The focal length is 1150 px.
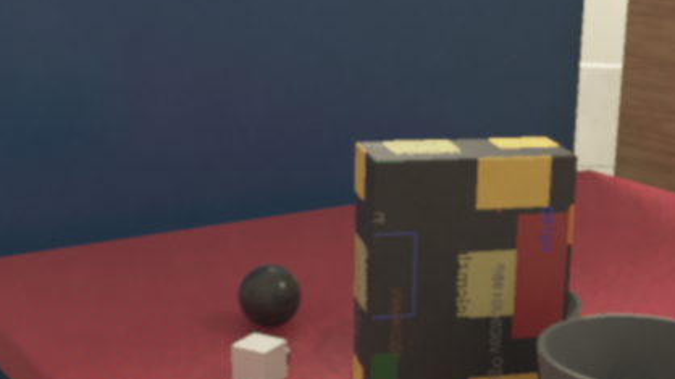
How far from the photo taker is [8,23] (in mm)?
880

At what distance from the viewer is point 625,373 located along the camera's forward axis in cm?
49.6

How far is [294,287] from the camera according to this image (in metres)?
0.72

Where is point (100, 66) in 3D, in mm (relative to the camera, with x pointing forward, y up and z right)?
(924, 95, -183)

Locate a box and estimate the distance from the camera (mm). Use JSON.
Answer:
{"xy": [456, 307], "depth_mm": 507}

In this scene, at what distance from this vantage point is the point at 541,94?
1.17 meters

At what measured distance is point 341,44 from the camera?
3.395 ft

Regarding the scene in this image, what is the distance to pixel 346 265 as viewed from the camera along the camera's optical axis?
2.822 ft

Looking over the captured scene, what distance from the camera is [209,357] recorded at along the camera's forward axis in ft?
2.25

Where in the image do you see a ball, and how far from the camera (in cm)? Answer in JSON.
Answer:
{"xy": [270, 295], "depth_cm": 71.2}

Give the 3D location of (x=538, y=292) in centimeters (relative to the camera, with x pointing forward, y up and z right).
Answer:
(51.3, -4.6, 9.1)

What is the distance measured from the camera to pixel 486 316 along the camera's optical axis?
1.677 ft
